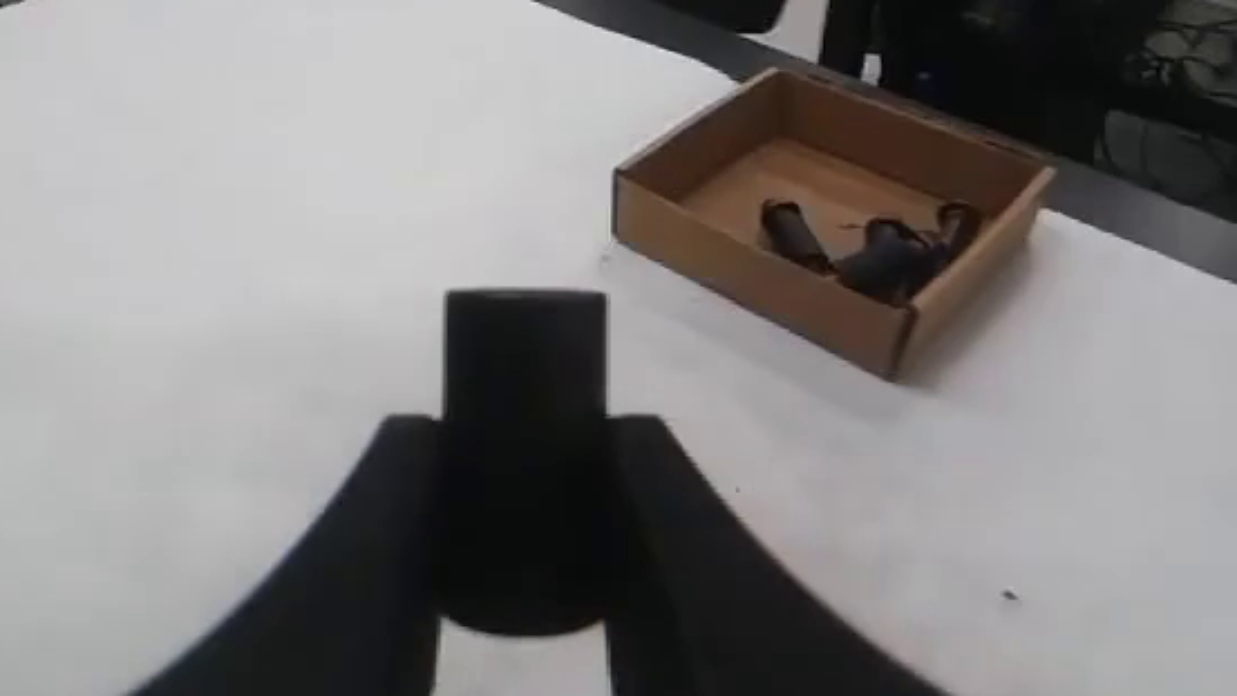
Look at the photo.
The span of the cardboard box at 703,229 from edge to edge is 16 centimetres.
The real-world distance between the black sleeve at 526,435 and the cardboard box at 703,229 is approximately 40 centimetres.
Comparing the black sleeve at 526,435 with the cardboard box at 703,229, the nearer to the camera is the black sleeve.
